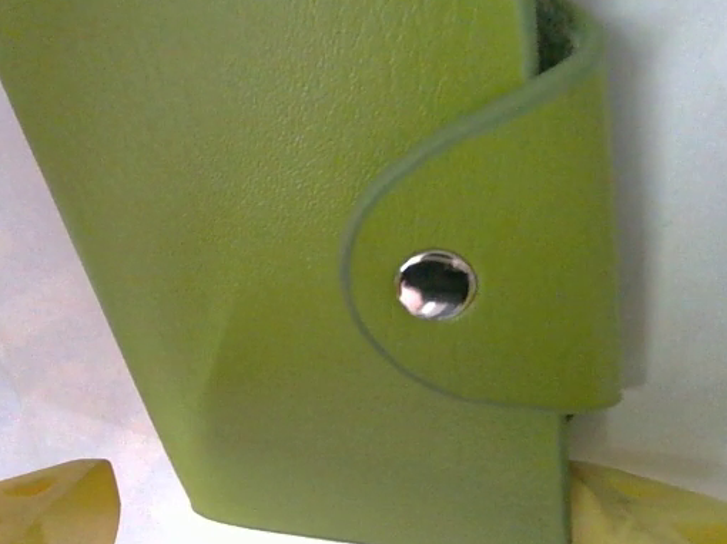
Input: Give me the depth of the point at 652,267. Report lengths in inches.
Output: About 3.2 inches.
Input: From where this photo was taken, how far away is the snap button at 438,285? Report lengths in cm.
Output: About 7.1 centimetres.
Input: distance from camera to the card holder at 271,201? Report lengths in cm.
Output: About 7.4 centimetres.
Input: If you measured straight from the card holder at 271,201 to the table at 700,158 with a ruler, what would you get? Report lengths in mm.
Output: About 55 millimetres.
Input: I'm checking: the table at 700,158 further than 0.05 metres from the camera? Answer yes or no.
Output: Yes.
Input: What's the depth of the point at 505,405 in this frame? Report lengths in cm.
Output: About 7.7 centimetres.
